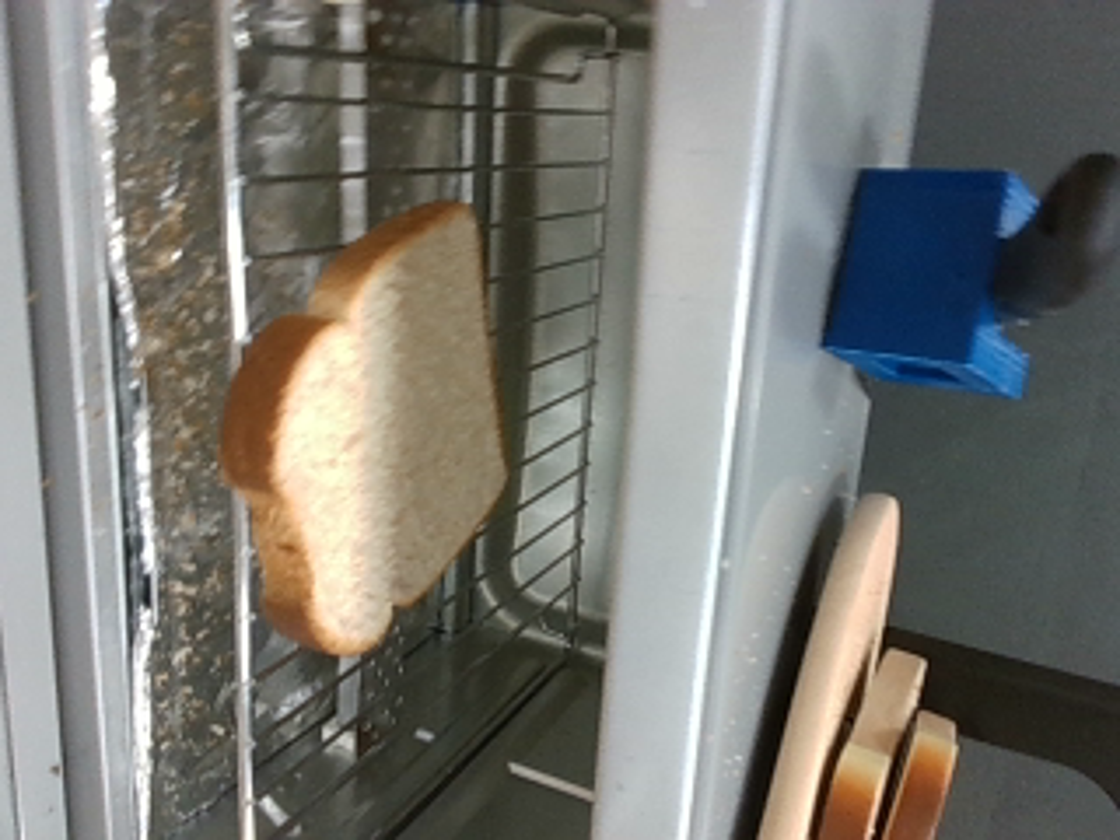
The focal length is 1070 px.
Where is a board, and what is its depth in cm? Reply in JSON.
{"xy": [841, 684], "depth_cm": 30.8}
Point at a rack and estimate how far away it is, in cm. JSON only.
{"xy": [561, 316], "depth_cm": 45.7}
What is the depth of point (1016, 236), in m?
0.239
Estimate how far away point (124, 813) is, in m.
0.310
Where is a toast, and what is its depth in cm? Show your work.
Pixel: (369, 421)
Edge pixels: (339, 255), (383, 637)
Span in the image = sqrt((383 - 339)^2 + (637 - 255)^2) = 385 px
Actual span ≈ 10.7 cm
Depth = focal length * actual span / span in the image = 1070 * 10.7 / 385 = 29.7 cm
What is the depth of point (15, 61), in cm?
24.8
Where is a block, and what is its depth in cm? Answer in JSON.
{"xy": [929, 274], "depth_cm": 27.5}
